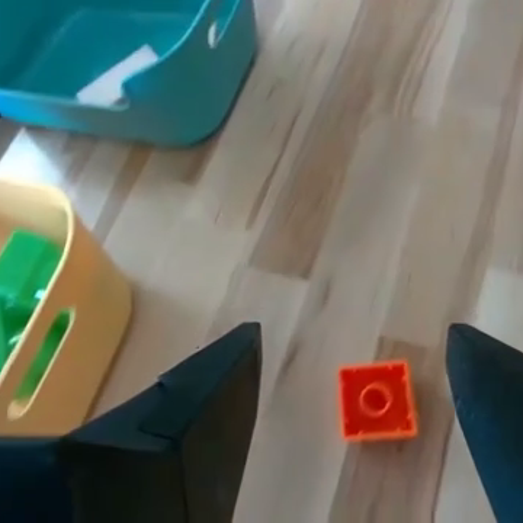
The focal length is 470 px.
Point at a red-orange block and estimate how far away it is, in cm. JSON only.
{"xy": [375, 400], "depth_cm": 20.9}
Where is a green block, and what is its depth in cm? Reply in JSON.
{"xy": [3, 304], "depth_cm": 24.5}
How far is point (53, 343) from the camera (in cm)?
21.4
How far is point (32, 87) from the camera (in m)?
0.358
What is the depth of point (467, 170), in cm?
26.9
